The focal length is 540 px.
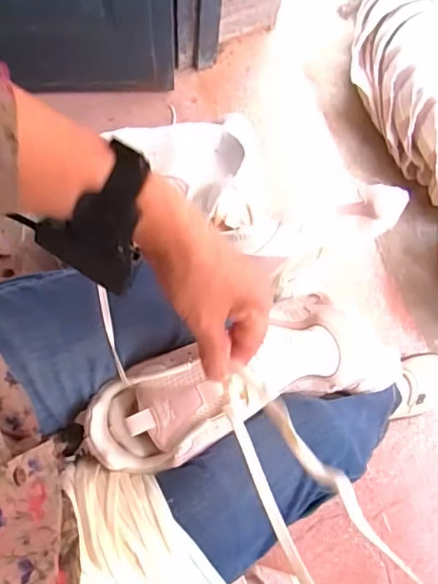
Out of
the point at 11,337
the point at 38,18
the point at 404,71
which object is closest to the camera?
the point at 11,337

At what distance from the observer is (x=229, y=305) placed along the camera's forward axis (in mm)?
337

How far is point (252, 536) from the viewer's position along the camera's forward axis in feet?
1.406

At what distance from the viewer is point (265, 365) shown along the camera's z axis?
438 mm

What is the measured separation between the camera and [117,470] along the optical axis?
17.57 inches

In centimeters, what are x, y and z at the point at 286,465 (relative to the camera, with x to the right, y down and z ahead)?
(5.5, 14.4, 44.4)

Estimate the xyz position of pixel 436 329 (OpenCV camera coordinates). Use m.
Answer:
(0.370, 0.068, 0.970)

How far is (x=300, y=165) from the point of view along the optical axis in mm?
973

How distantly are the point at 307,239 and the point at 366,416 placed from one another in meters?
0.197

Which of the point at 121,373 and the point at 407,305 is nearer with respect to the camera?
the point at 121,373

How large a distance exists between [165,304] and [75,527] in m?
0.186

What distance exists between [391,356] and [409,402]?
0.214m

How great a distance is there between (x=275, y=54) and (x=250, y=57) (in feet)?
0.171

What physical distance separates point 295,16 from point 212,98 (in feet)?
0.868

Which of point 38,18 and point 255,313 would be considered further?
point 38,18

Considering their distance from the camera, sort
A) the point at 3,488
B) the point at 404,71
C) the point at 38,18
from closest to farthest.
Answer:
the point at 3,488
the point at 38,18
the point at 404,71

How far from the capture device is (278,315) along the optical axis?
488mm

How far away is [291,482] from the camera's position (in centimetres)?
44.2

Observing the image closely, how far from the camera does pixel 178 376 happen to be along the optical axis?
43.7cm

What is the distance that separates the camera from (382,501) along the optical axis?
2.800 feet

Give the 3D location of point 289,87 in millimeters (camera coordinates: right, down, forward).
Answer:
(124, -372, 1046)

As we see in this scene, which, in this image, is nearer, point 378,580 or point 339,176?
point 378,580

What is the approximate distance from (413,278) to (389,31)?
0.408 m
